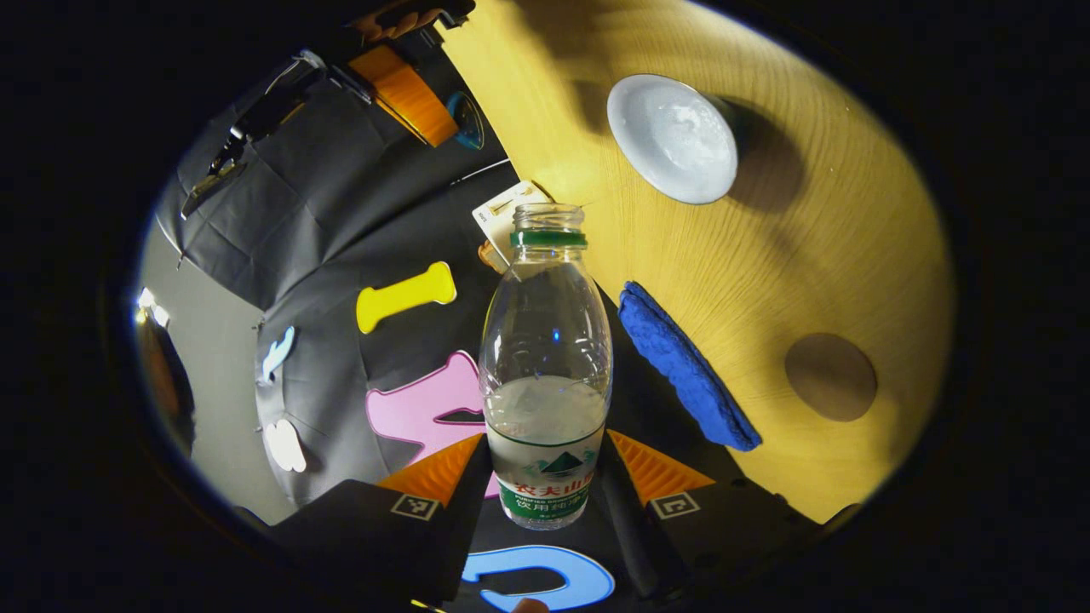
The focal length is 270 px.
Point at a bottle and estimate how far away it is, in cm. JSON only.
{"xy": [547, 346], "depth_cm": 9.6}
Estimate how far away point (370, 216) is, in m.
0.742
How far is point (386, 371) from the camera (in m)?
0.538
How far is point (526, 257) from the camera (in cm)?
10.0
